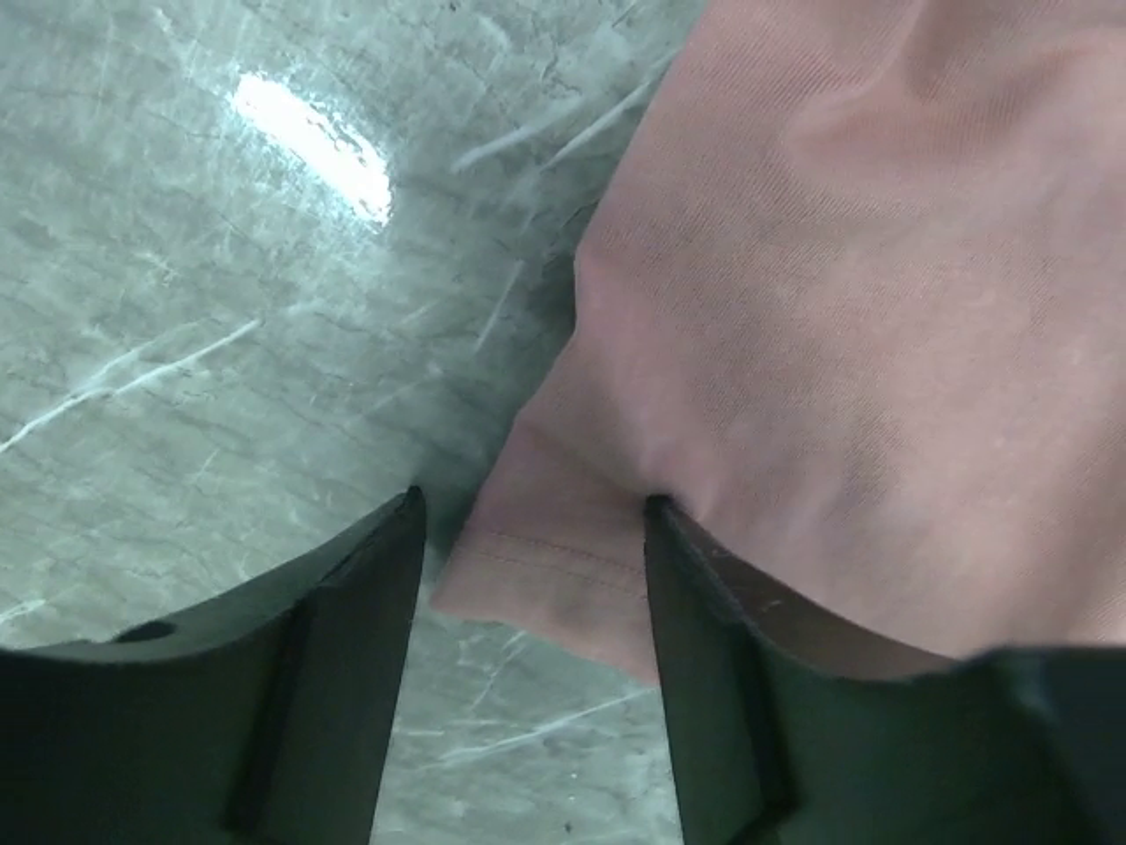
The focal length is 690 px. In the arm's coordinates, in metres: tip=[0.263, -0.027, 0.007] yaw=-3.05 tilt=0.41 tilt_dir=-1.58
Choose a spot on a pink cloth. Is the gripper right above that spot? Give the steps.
Pink cloth: at (850, 338)
Spot straight below the gripper: (533, 506)
Gap right in the image ~ 0.062 m
Gap up in the image ~ 0.040 m
Image right, in the arm's axes = (cos(yaw), sin(yaw)) = (cos(-3.05), sin(-3.05)) = (-0.996, -0.091)
Image up, in the arm's axes = (-sin(yaw), cos(yaw)) = (0.091, -0.996)
Move = gap right * image right + gap up * image up = 0.062 * (-0.996, -0.091) + 0.040 * (0.091, -0.996) = (-0.058, -0.045) m
Target = tip + move = (0.263, -0.027) + (-0.058, -0.045) = (0.205, -0.072) m
Distance to move = sqrt((-0.058)**2 + (-0.045)**2) = 0.073 m
Lined up (within 0.02 m)? 0.073 >= 0.02, so no
